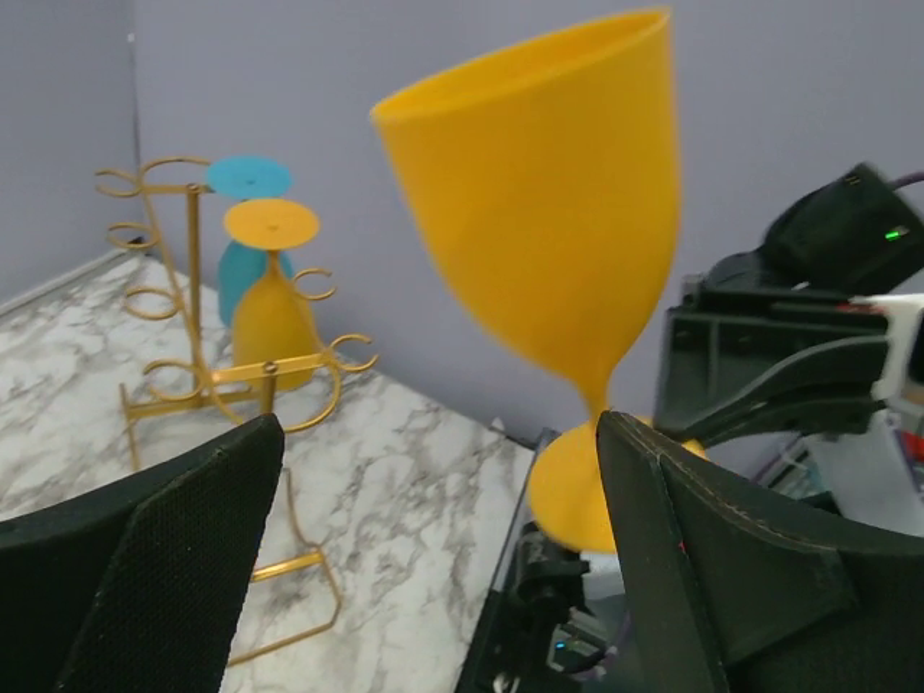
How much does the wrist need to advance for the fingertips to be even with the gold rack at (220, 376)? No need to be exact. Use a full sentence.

The approach-axis offset between the TCP and the gold rack at (220, 376) is 13 cm.

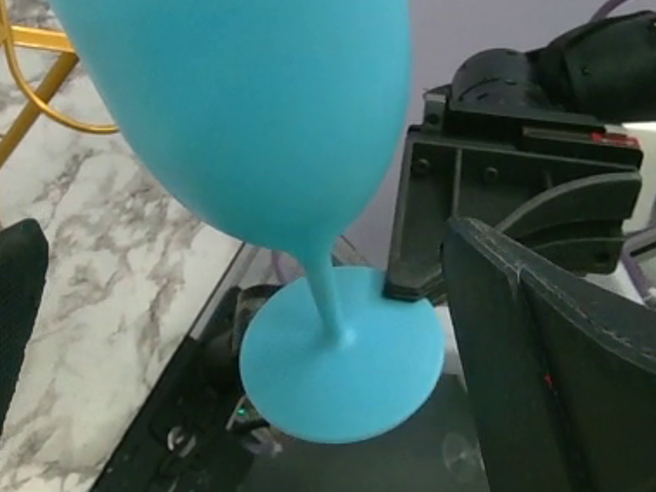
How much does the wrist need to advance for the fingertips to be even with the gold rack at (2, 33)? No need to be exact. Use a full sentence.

The approach-axis offset between the TCP and the gold rack at (2, 33) is 18 cm.

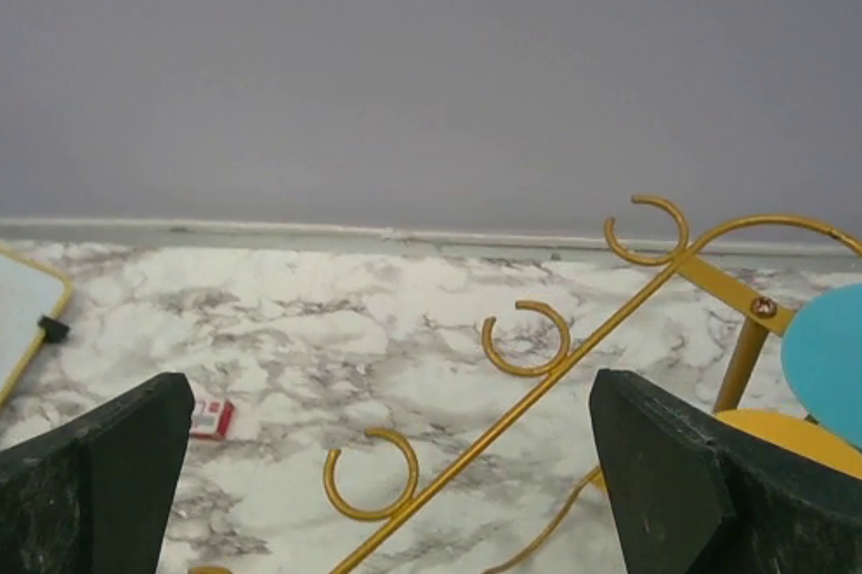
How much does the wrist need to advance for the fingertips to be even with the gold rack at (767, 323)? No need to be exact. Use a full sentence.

The approach-axis offset between the TCP and the gold rack at (767, 323) is 8 cm.

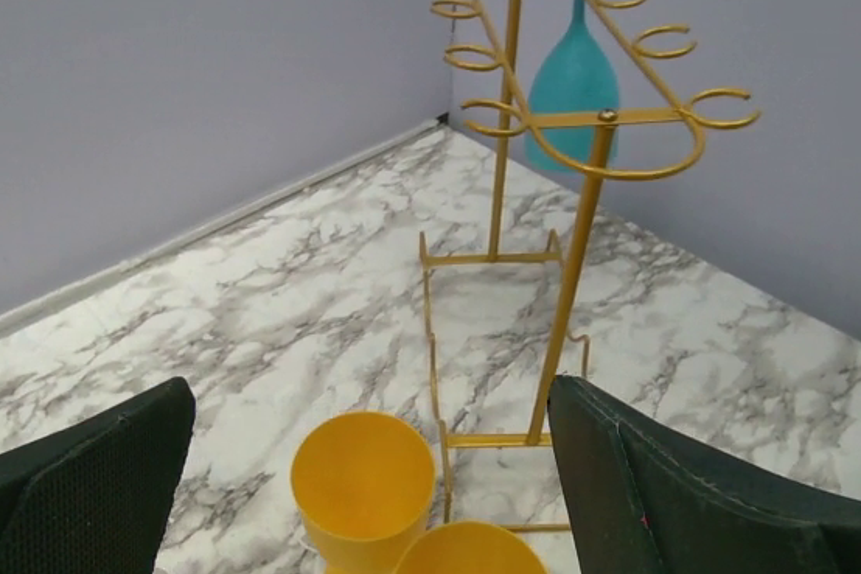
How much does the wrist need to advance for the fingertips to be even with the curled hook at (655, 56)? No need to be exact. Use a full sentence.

The approach-axis offset between the TCP and the curled hook at (655, 56) is 26 cm.

